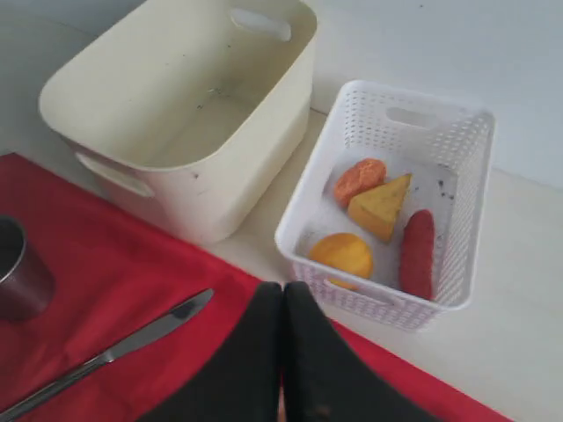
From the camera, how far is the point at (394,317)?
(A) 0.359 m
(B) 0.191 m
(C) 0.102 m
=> (A) 0.359 m
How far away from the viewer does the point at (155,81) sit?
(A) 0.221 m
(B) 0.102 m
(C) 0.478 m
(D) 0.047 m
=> (C) 0.478 m
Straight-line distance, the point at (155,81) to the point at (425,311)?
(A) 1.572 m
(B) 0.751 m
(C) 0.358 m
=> (C) 0.358 m
